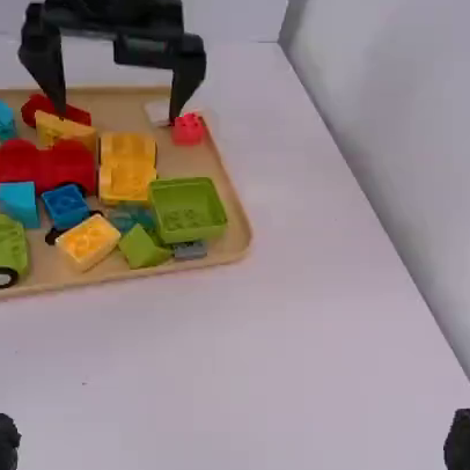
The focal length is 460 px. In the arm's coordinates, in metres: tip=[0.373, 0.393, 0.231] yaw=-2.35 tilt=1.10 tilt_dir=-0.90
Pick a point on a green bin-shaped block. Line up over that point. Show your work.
Green bin-shaped block: pixel (188, 210)
Spot straight below the gripper: below the picture
Gap right in the picture ≈ 0.005 m
Gap up in the picture ≈ 0.281 m
Picture right, in the arm's axes = (cos(yaw), sin(yaw)) = (cos(-2.35), sin(-2.35)) = (-0.703, -0.711)
Picture up, in the arm's axes = (-sin(yaw), cos(yaw)) = (0.711, -0.703)
Move = gap right × picture right + gap up × picture up = 0.005 × (-0.703, -0.711) + 0.281 × (0.711, -0.703) = (0.196, -0.201) m
Goal = tip + move = (0.373, 0.393) + (0.196, -0.201) = (0.569, 0.192) m
Distance to move = √(0.196² + (-0.201)²) = 0.281 m
Lined up already (within 0.02 m)? 0.281 ≥ 0.02, so no
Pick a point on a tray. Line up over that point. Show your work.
Tray: pixel (242, 233)
Spot straight below the gripper: below the picture
Gap right in the picture ≈ 0.065 m
Gap up in the picture ≈ 0.285 m
Picture right, in the arm's axes = (cos(yaw), sin(yaw)) = (cos(-2.35), sin(-2.35)) = (-0.703, -0.711)
Picture up, in the arm's axes = (-sin(yaw), cos(yaw)) = (0.711, -0.703)
Move = gap right × picture right + gap up × picture up = 0.065 × (-0.703, -0.711) + 0.285 × (0.711, -0.703) = (0.157, -0.247) m
Goal = tip + move = (0.373, 0.393) + (0.157, -0.247) = (0.530, 0.146) m
Distance to move = √(0.157² + (-0.247)²) = 0.293 m
Lined up already (within 0.02 m)? 0.293 ≥ 0.02, so no
